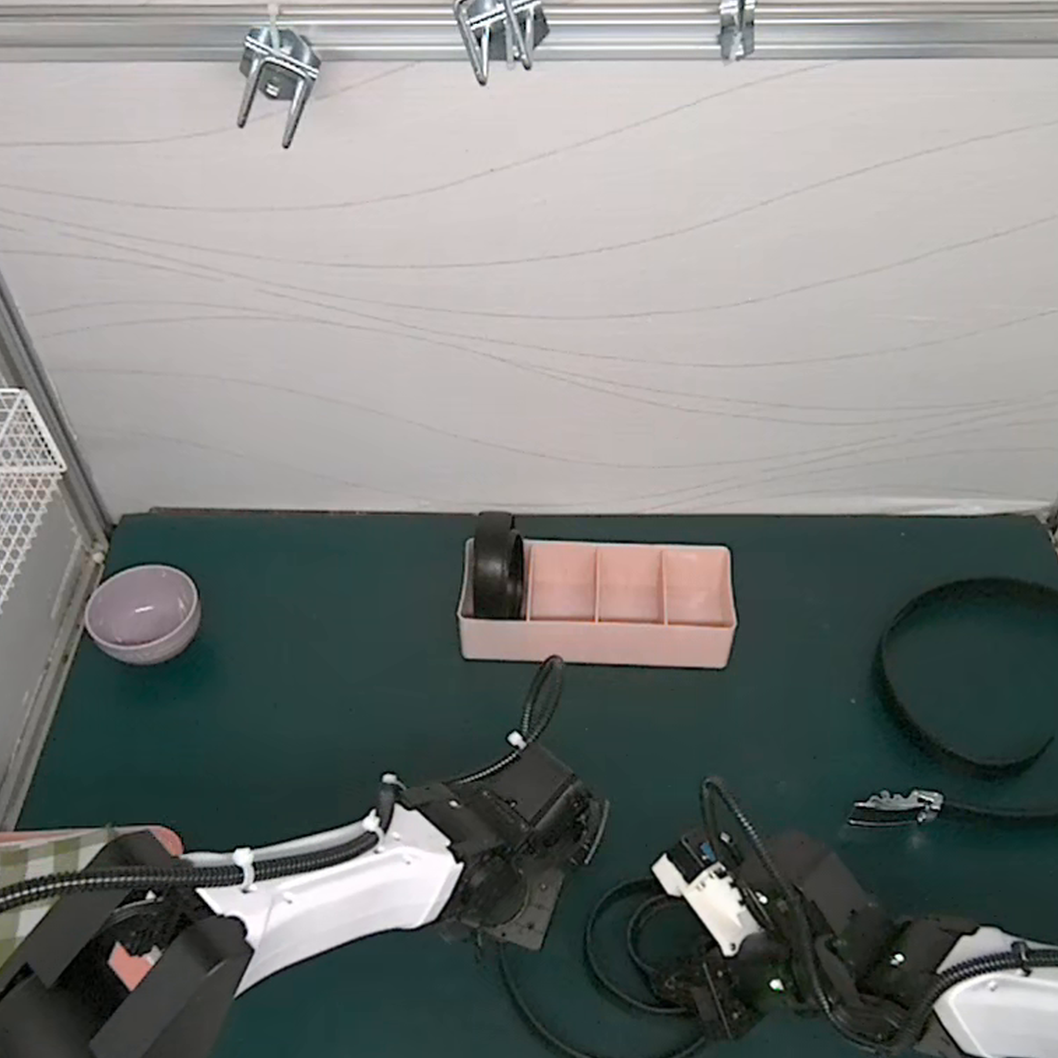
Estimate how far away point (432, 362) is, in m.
1.10
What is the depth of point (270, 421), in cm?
117.3
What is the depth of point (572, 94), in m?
0.88
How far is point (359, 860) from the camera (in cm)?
57.2
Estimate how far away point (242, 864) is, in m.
0.50
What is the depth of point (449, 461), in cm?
120.6
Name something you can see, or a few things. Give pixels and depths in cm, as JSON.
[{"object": "long black belt", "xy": [498, 565], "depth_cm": 102.9}, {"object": "purple bowl", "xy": [141, 614], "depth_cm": 109.9}, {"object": "black belt right side", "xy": [874, 805], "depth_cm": 95.6}]
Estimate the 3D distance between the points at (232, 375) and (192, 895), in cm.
74.4
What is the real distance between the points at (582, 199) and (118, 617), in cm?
64.2
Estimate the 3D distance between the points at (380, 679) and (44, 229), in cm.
54.5
